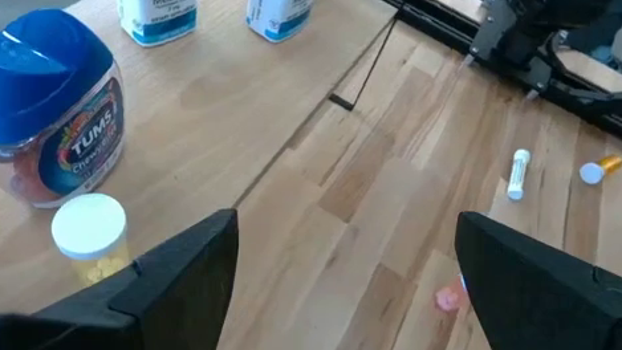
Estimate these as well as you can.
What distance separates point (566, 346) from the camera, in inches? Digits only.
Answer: 2.7
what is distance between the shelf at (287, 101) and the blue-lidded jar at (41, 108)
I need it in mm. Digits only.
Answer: 170
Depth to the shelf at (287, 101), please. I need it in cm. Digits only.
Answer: 31.6
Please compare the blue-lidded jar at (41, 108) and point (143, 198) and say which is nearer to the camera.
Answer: blue-lidded jar at (41, 108)
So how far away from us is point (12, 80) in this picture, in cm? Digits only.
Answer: 16.7
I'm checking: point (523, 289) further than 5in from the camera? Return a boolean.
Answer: false
